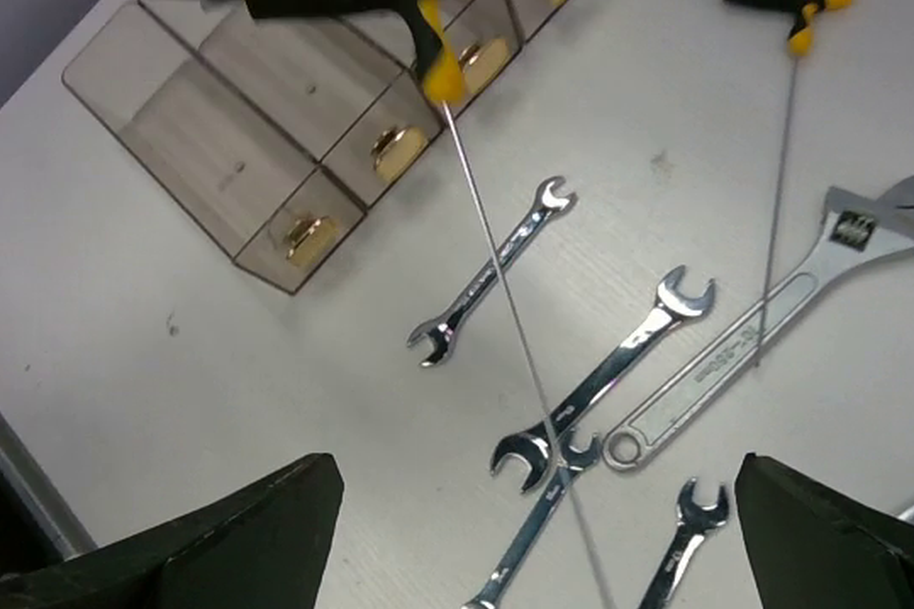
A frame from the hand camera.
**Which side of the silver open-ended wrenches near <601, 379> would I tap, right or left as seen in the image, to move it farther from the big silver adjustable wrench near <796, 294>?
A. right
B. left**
A

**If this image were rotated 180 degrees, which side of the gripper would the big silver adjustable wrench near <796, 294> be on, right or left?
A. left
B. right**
A

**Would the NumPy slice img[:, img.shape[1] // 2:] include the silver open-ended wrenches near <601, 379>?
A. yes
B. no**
A

